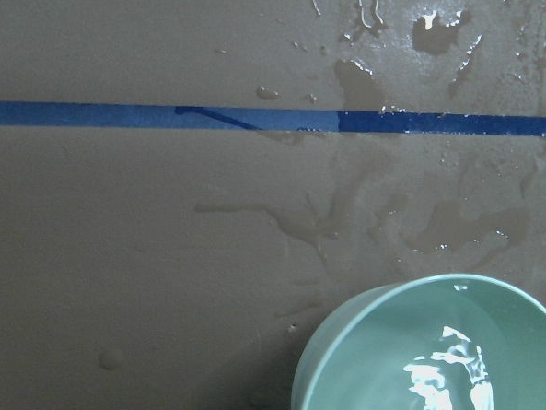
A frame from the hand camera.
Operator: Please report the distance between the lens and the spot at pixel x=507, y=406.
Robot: 0.200 m
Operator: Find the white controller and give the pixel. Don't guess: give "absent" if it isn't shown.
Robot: absent
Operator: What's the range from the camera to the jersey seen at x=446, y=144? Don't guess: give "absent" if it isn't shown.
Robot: absent
